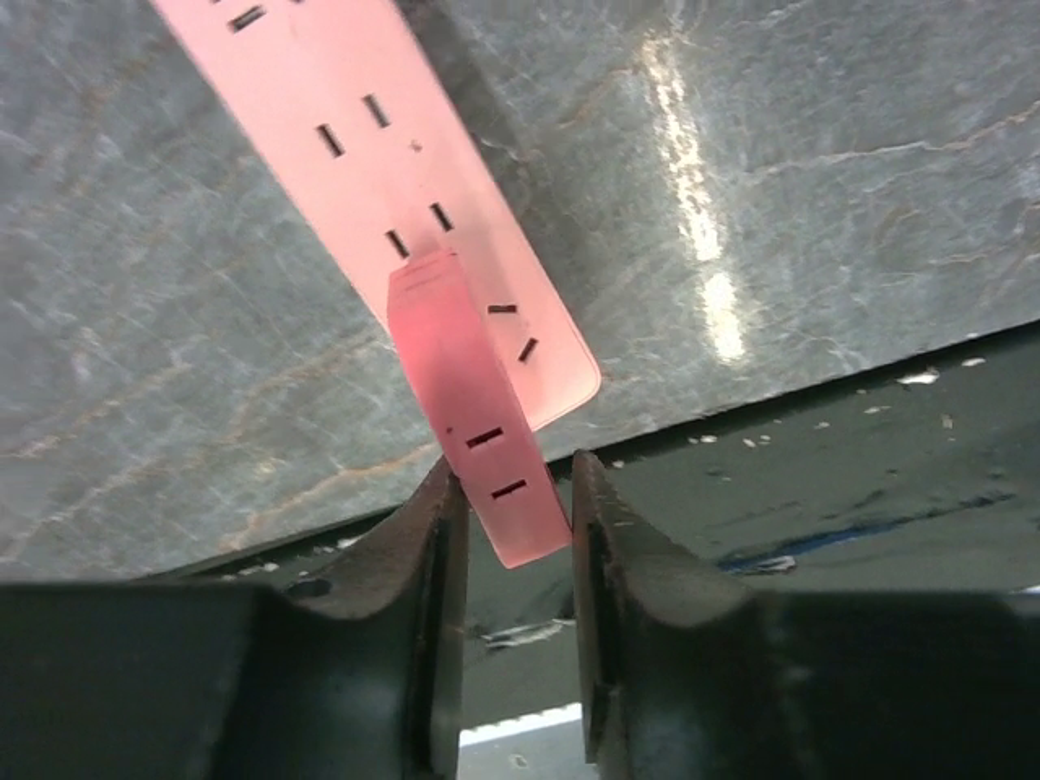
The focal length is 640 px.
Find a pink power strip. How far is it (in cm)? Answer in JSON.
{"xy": [327, 82], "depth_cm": 14.6}
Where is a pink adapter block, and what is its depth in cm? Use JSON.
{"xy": [452, 366], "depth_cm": 11.9}
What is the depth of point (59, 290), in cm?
19.3
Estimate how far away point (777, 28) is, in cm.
16.4
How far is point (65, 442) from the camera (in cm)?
21.8
